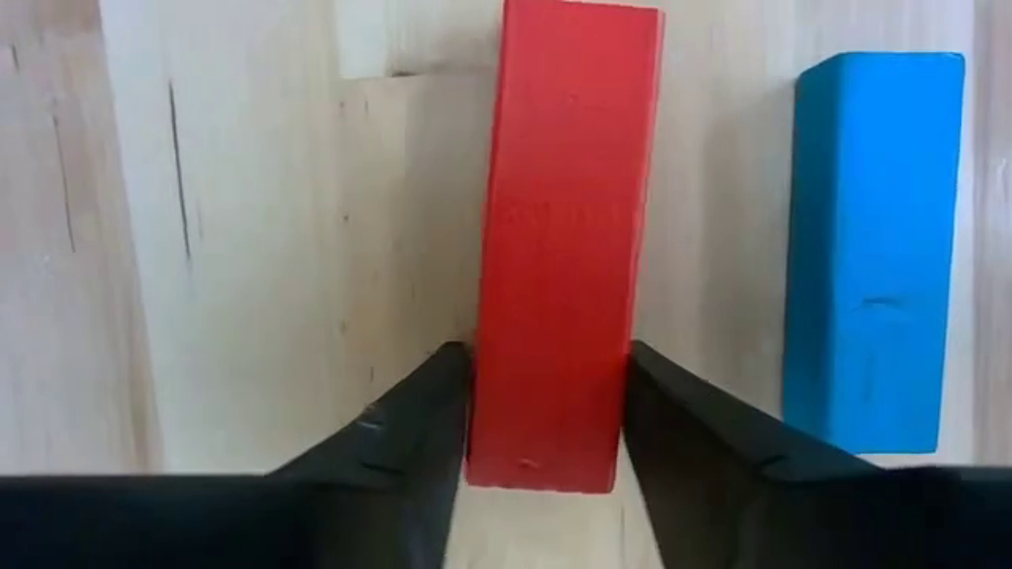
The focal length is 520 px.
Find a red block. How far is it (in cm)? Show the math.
Pixel: (562, 237)
Edges: (483, 238), (639, 253)
Size in the image = sqrt((639 - 483)^2 + (253 - 238)^2) = 157 px
Actual size ≈ 2.6 cm
Distance from the camera = focal length * actual size / size in the image = 520 * 2.6 / 157 = 8.6 cm
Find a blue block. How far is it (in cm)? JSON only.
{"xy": [875, 245], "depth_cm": 8.2}
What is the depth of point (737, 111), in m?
0.093
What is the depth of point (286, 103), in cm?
9.0
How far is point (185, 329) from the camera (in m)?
0.093
